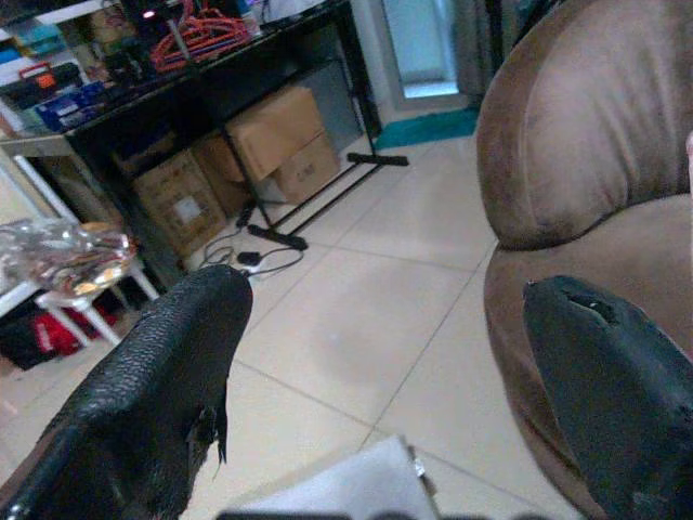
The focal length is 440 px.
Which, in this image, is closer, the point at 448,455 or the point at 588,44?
the point at 588,44

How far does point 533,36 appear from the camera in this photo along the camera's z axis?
28.12 inches

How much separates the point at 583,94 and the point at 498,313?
35.5cm

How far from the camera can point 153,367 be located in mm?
62

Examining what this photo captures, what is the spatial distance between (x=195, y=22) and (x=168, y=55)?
0.460ft

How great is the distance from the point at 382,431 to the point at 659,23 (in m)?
0.890

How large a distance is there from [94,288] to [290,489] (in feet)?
3.030

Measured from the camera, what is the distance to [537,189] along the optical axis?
0.669 metres

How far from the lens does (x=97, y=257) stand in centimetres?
134.7

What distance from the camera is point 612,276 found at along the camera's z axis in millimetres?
614

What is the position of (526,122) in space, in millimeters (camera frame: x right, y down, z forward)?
(256, -201, 654)

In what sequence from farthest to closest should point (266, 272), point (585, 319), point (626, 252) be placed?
1. point (266, 272)
2. point (626, 252)
3. point (585, 319)

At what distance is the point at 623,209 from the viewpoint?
2.467 ft

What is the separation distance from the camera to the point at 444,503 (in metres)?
0.823

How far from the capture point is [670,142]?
2.318ft

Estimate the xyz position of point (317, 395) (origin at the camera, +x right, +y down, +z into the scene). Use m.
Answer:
(-0.089, 0.341, 1.097)

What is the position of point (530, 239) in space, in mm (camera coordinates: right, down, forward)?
(286, -30, 719)

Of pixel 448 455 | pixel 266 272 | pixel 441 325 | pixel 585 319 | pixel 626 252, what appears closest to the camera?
pixel 585 319

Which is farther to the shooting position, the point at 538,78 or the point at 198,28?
the point at 198,28

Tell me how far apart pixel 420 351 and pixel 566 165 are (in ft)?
1.975

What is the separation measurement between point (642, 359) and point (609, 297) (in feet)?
0.047

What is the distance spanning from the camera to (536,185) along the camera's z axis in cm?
66.8

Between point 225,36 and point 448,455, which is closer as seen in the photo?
point 448,455
